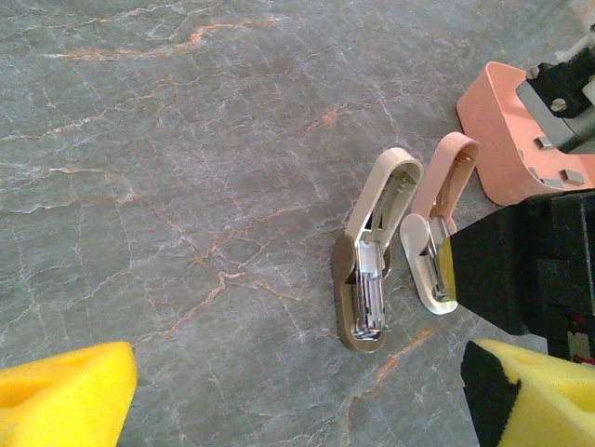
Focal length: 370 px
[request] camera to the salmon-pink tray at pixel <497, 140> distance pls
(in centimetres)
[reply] Estimated at 29.5 centimetres.
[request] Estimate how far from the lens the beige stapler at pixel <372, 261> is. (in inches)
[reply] About 8.3 inches.
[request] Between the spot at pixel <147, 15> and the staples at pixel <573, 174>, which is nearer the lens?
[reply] The spot at pixel <147, 15>.
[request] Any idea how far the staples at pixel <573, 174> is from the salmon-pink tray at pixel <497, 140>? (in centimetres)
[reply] I get 13.9 centimetres.
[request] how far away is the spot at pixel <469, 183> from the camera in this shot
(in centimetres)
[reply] It's 31.0 centimetres away.
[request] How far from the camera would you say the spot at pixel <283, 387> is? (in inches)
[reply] About 7.2 inches from the camera.
